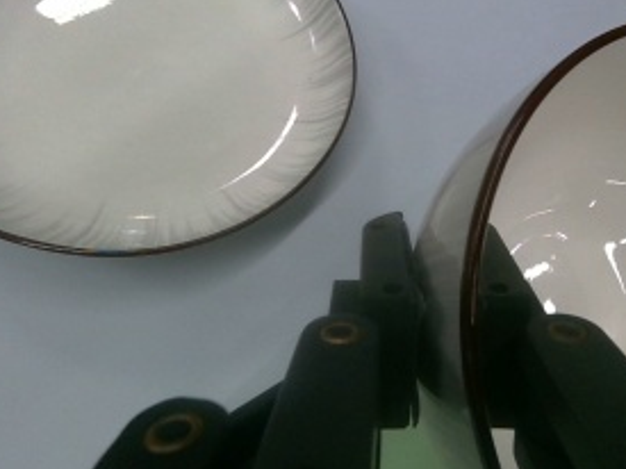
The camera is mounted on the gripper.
The 3D distance between point (60, 153) and the shallow white plate seen at (110, 87) comes to 4cm.
Comparing the shallow white plate seen at (110, 87) with point (297, 392), the nearer to the camera is point (297, 392).
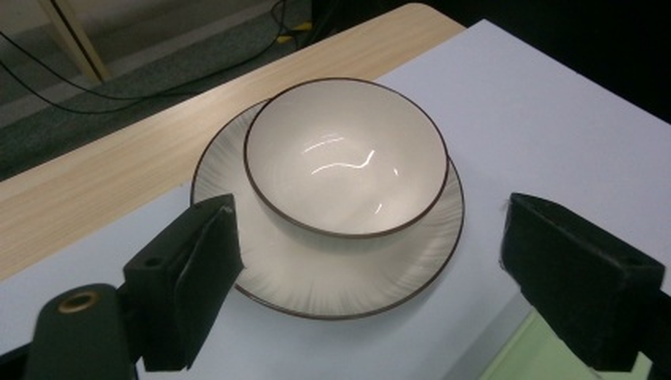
The 3D distance between point (178, 269) and the plate seen at (333, 269) comes to 16cm.
Comparing the plate seen at (333, 269) with point (178, 269), the nearer to the camera is point (178, 269).
